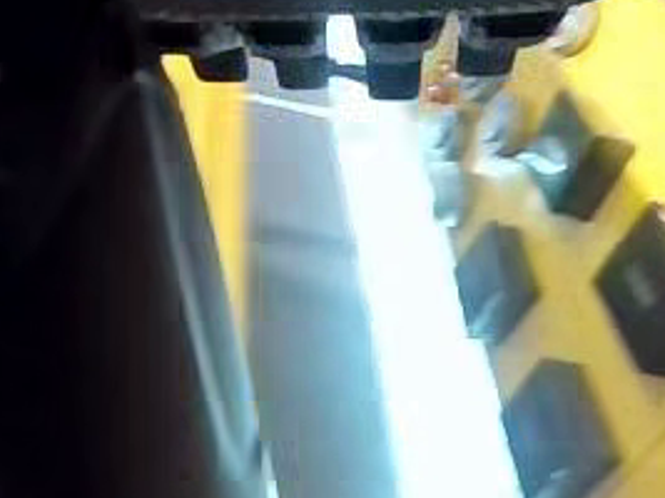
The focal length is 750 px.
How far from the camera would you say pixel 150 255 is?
0.065 metres

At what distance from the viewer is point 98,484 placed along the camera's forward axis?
0.067 meters

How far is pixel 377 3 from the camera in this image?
7.8cm

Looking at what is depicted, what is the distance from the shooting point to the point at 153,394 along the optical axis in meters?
0.070

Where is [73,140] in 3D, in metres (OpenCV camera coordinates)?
(-0.020, -0.008, 0.055)

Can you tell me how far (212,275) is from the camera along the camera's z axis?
78mm

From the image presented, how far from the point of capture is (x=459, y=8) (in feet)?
0.272

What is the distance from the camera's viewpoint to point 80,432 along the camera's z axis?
0.210 feet

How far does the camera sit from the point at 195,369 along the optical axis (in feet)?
0.243

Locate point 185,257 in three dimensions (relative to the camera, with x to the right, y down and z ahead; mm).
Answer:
(-14, 1, 70)

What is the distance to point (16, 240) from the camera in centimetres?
5.2
